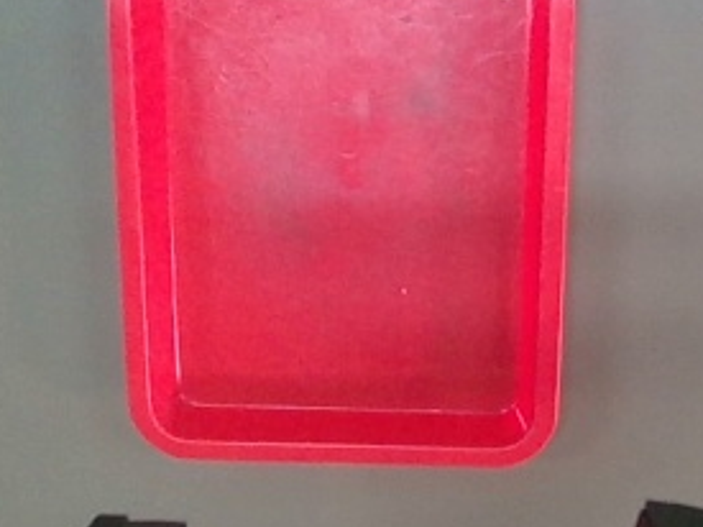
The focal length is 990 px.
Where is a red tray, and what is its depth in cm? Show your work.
Location: (338, 78)
Edges: (119, 179), (566, 189)
Size in the image = √((566 − 119)² + (189 − 179)²) = 447 px
Physical size ≈ 26.3 cm
Distance from the camera = focal length × physical size ÷ size in the image = 990 × 26.3 ÷ 447 = 58.2 cm
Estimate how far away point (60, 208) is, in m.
0.613
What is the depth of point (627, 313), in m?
0.623
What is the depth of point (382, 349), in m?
0.628
